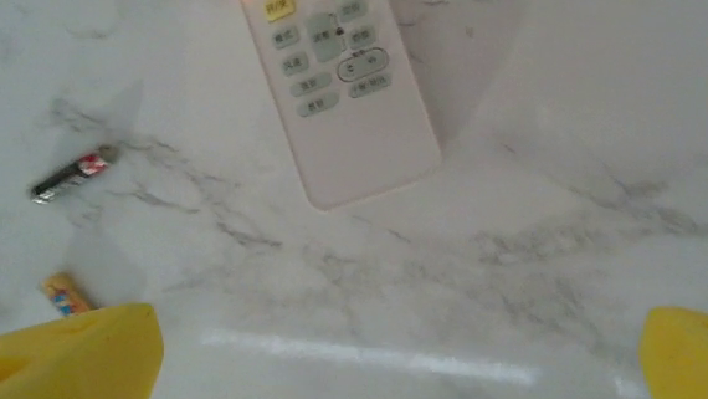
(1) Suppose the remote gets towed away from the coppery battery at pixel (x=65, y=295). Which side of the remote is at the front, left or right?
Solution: right
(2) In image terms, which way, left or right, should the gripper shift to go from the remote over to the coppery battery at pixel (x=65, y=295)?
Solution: left
